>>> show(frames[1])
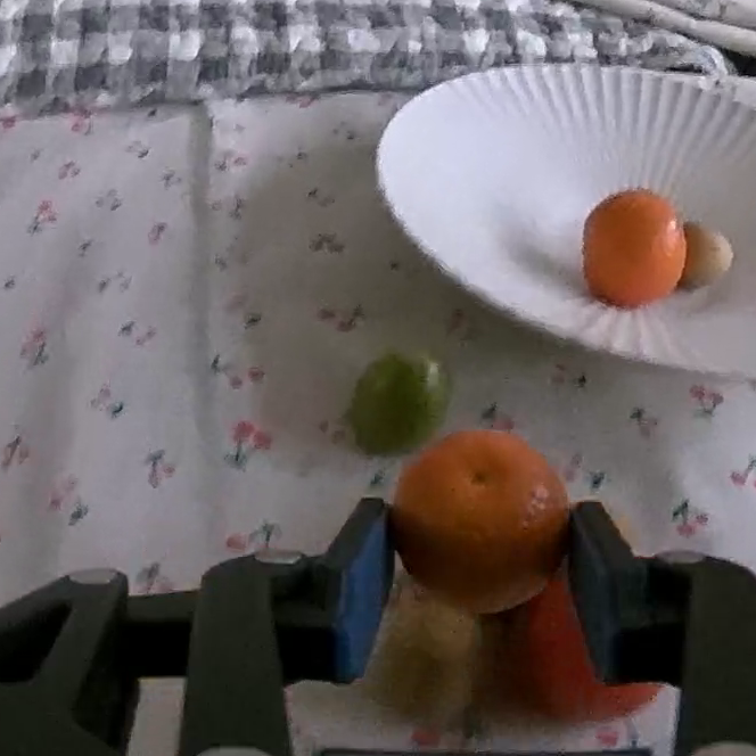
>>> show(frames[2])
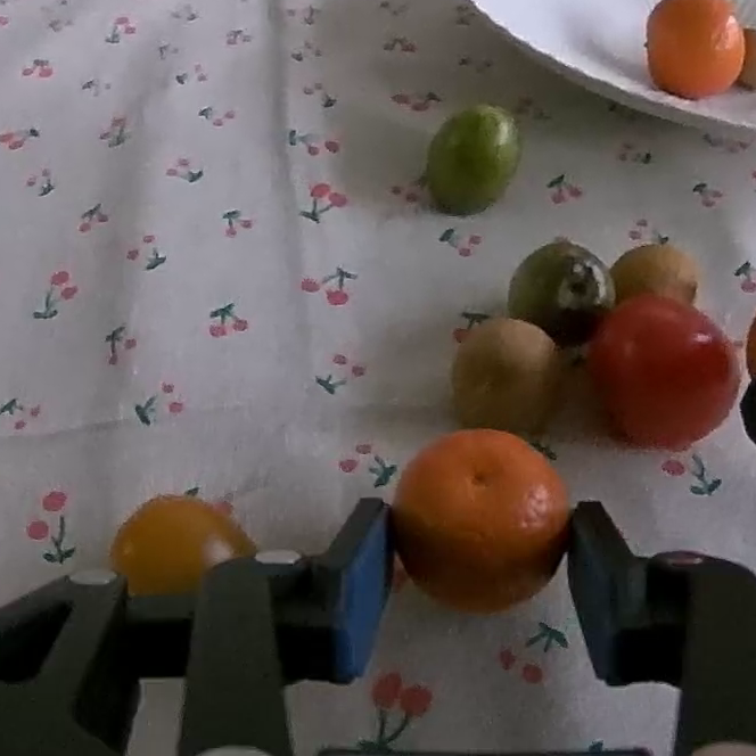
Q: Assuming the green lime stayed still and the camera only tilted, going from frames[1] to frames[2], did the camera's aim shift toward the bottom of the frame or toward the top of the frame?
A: toward the bottom of the frame
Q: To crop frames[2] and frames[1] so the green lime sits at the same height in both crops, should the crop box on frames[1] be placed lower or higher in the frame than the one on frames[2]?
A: lower
